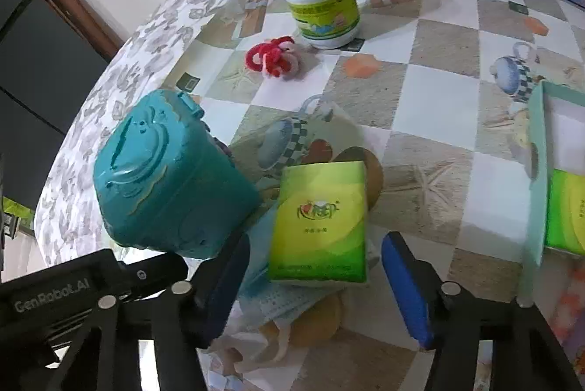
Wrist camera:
* **the mint tray near (538, 171) distance to camera:** 12.1 centimeters.
* **breadth of the green tissue pack near (319, 223):** 4.6 centimeters.
